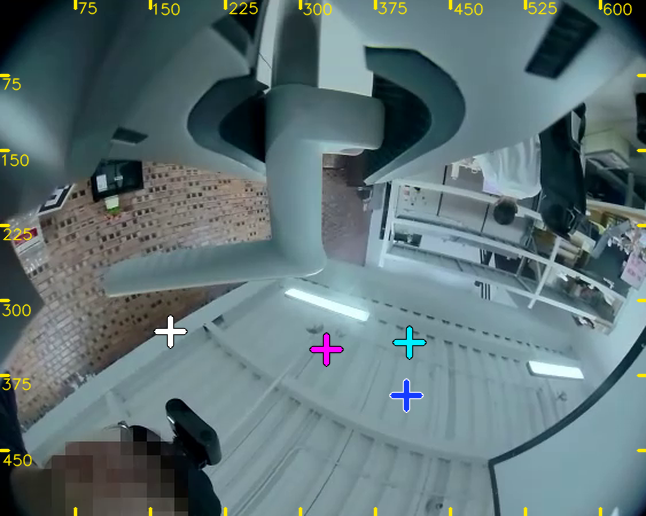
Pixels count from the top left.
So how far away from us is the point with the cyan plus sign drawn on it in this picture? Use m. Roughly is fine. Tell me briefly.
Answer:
Around 2.0 m.
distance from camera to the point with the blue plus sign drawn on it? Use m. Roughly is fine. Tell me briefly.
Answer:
1.3 m or so.
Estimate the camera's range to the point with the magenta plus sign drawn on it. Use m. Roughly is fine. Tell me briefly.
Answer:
The point with the magenta plus sign drawn on it sits about 1.9 m away.
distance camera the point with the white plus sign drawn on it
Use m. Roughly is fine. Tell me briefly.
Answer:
1.5 m from the camera.
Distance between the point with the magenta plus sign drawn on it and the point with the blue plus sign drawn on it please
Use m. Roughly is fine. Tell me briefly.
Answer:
Around 1.0 m, point to point.
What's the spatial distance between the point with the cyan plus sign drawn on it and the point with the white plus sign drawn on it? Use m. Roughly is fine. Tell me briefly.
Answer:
About 3.0 m, straight-line.
